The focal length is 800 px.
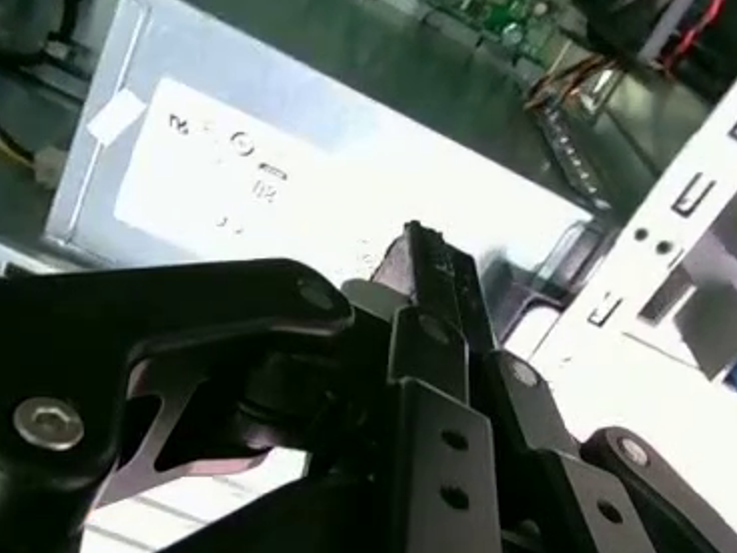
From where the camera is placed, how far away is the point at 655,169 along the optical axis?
0.780ft

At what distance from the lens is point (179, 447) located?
104 millimetres

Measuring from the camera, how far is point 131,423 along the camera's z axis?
95 millimetres

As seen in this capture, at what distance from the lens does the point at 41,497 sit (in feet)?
0.23

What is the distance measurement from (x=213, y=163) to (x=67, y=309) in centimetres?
12.7

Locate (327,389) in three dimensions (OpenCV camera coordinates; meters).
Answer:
(-0.006, 0.016, 0.111)

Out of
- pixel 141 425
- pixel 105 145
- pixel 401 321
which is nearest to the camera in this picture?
pixel 141 425

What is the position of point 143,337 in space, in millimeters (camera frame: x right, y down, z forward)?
(-26, 7, 91)

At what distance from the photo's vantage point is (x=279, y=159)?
21.2cm

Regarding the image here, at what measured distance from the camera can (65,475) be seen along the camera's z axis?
0.07 m

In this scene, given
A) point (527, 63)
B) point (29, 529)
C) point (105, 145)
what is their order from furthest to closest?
point (527, 63), point (105, 145), point (29, 529)

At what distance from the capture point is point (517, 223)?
0.712 feet

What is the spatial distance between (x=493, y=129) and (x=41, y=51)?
217 millimetres

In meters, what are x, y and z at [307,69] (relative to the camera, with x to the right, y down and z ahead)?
(-0.015, -0.051, 0.201)

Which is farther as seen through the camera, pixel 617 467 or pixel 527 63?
pixel 527 63

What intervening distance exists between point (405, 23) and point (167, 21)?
155 millimetres

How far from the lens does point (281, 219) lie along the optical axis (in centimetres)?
22.0

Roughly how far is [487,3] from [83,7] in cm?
17.1

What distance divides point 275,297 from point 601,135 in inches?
8.22

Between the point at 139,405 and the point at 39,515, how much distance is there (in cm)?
2.6

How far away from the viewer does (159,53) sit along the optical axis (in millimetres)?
200

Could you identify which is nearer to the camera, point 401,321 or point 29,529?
point 29,529

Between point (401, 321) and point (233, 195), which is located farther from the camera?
point (233, 195)
